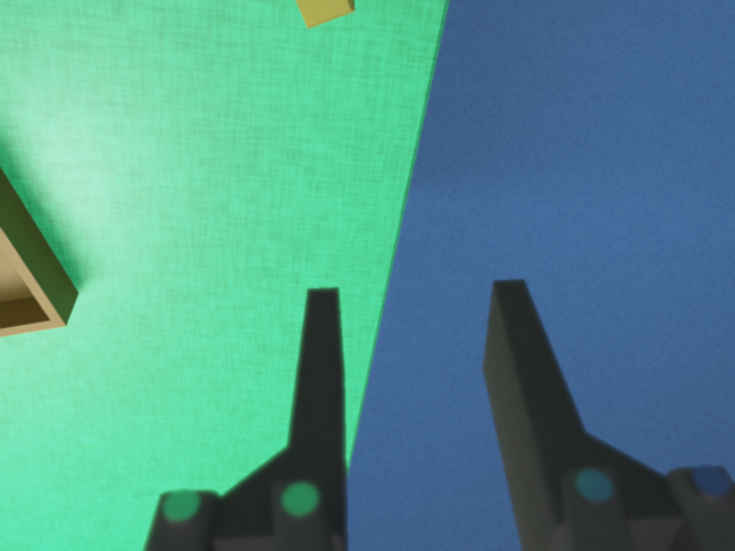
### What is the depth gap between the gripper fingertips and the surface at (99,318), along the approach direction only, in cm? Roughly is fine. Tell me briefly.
Still 19 cm.

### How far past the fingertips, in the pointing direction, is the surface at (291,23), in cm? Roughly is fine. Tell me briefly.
19 cm forward.

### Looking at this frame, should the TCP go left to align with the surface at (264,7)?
yes

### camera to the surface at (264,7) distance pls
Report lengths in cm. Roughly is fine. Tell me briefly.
That's 28 cm.

